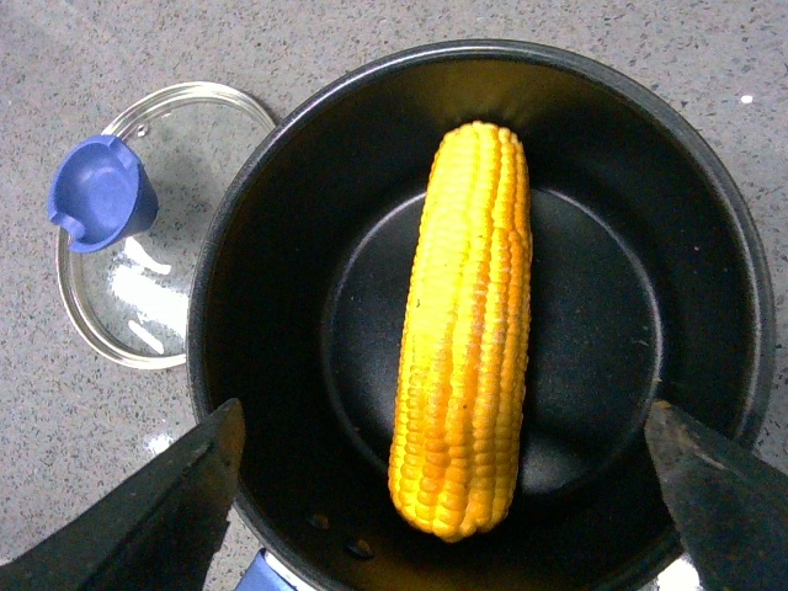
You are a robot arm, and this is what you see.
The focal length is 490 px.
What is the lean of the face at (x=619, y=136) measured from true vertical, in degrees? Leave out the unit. 3
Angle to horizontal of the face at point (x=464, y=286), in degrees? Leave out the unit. 9
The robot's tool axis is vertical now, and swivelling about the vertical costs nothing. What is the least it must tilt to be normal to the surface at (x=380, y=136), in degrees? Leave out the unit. 86
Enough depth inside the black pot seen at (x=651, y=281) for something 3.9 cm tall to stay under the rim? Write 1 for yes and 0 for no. 1
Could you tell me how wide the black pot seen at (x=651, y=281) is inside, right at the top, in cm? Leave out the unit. 16.4
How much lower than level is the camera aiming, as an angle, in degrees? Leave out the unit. 68
